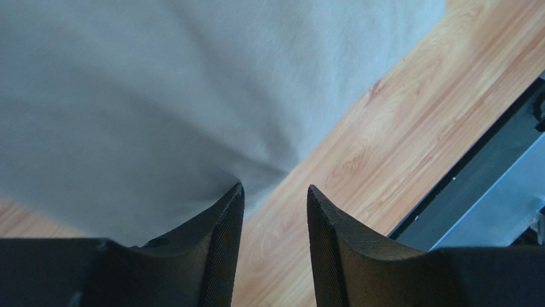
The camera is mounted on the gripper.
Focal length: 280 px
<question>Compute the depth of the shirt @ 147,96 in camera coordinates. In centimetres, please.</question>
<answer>13.6</answer>
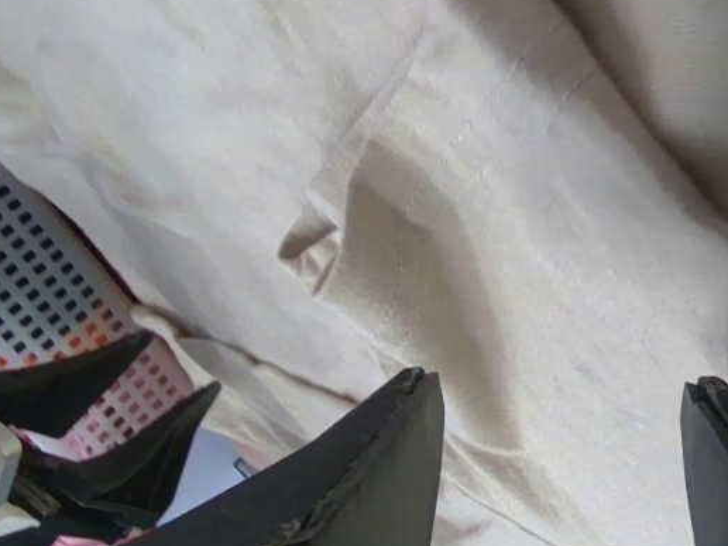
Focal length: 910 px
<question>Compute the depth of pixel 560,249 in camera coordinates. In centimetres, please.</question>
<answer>16.2</answer>
